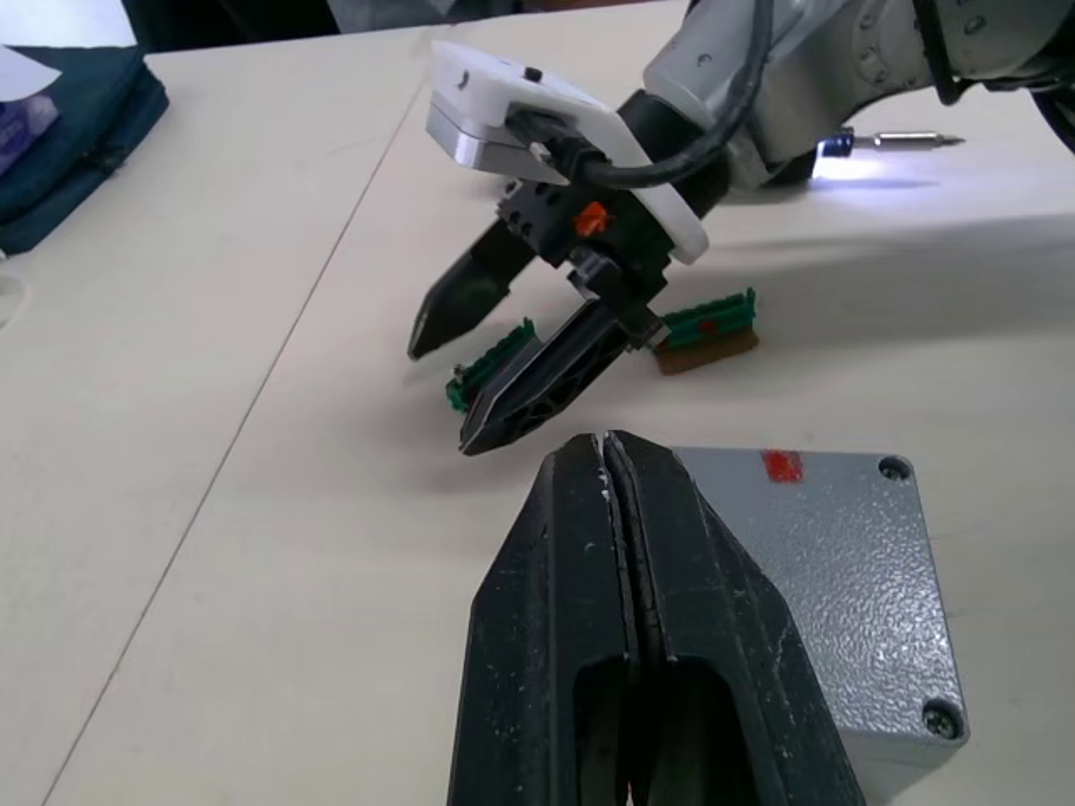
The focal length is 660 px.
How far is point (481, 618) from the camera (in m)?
0.06
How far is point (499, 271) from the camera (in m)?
0.27
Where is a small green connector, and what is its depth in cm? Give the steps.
Position in the image: (457, 395)
Edge pixels: (451, 401), (515, 328)
Span in pixels = √((515 − 451)² + (401 − 328)²) = 97 px
Physical span ≈ 4.1 cm
Depth = focal length × physical span / span in pixels = 660 × 4.1 / 97 = 27.9 cm
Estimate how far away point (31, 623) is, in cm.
25.4
